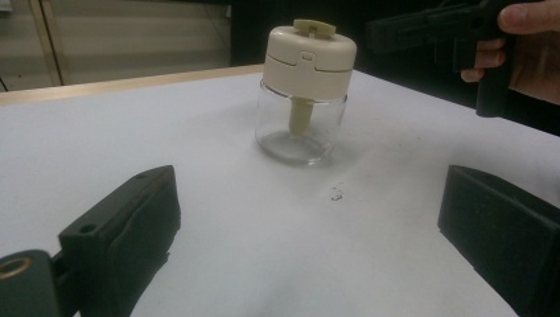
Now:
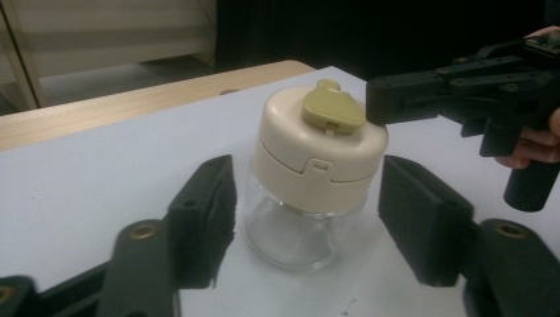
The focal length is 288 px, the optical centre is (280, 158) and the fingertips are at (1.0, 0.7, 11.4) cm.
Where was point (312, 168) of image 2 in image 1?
[301, 60]
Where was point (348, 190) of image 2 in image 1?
[329, 80]
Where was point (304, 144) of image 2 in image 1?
[295, 44]
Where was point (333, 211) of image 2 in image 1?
[320, 98]
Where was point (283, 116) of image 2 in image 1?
[283, 33]
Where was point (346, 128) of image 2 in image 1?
[322, 30]
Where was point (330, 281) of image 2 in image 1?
[324, 173]
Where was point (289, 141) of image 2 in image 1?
[286, 44]
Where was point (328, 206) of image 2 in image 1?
[315, 92]
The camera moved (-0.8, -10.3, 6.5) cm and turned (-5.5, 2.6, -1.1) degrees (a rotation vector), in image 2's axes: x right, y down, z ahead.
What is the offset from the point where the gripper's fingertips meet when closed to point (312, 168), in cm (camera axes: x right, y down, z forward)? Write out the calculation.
Match in image 1: (301, 60)
Lens distortion: small
With the camera's turn undone = (301, 60) rotated by (5.5, -2.6, 1.1) degrees = (291, 29)
Parallax in y = 29 - 168 = -139 px
Pixels from centre = 29 - 158 = -129 px
Depth = (focal length * move down - pixels from centre * move ahead) / parallax = (288 * (-10.3) - (-129) * 6.5) / (-139) = (-2966.4 - (-838.5)) / (-139) = -2127.9 / (-139) = 15.3 cm
Right of the camera = (x - centre x) * depth / focal length = (312 - 280) * 15.3 / 288 = 1.7 cm
Down from the camera = (y - centre y) * depth / focal length = (168 - 158) * 15.3 / 288 = 0.5 cm
Offset = (right, down, depth) - fingertips = (1.7, 0.5, 15.3) - (1.0, 0.7, 11.4) = (0.7, -0.2, 3.9) cm
Would the fingertips close on that exact spot? no
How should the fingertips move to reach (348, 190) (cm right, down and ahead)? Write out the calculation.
Match in image 1: (329, 80)
Lens distortion: small
With the camera's turn undone = (329, 80) rotated by (5.5, -2.6, 1.1) degrees = (319, 51)
Parallax in y = 51 - 190 = -139 px
Pixels from centre = 51 - 158 = -107 px
Depth = (focal length * move down - pixels from centre * move ahead) / parallax = (288 * (-10.3) - (-107) * 6.5) / (-139) = (-2966.4 - (-695.5)) / (-139) = -2270.9 / (-139) = 16.3 cm
Right of the camera = (x - centre x) * depth / focal length = (348 - 280) * 16.3 / 288 = 3.8 cm
Down from the camera = (y - centre y) * depth / focal length = (190 - 158) * 16.3 / 288 = 1.8 cm
Offset = (right, down, depth) - fingertips = (3.8, 1.8, 16.3) - (1.0, 0.7, 11.4) = (2.8, 1.1, 4.9) cm
Would the fingertips close on that exact spot? no
